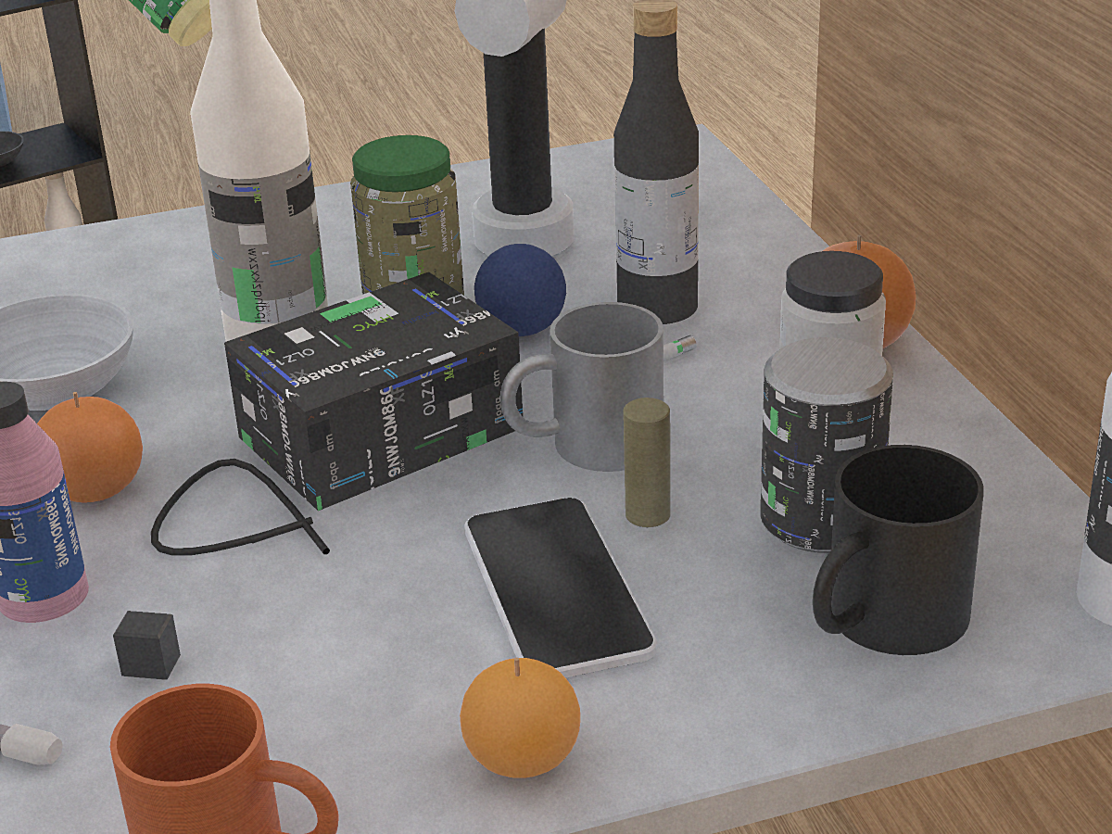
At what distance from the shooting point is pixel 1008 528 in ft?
3.540

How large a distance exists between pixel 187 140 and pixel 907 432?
269.1 cm

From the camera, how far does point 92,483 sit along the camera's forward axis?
110.9 centimetres

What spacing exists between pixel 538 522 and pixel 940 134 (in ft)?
1.845

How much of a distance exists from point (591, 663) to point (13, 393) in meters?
0.352

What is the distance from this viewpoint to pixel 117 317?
127.6cm

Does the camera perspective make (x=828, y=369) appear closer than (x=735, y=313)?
Yes

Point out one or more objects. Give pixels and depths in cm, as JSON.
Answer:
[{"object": "cylinder", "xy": [647, 461], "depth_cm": 106.8}, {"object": "phone", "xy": [559, 587], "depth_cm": 103.2}]

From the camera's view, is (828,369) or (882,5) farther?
(882,5)

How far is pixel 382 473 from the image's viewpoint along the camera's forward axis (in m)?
1.139

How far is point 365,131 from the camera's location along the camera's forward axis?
362.3 centimetres

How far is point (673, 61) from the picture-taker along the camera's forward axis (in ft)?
4.018

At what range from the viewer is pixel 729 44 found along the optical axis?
12.999ft

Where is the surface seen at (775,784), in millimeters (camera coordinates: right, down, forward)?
(111, 187, 909)

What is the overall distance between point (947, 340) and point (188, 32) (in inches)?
26.55

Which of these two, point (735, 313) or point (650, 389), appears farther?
point (735, 313)

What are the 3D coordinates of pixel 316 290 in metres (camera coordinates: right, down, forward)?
(-0.169, -0.089, 1.261)

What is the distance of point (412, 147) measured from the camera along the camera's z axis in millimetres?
1263
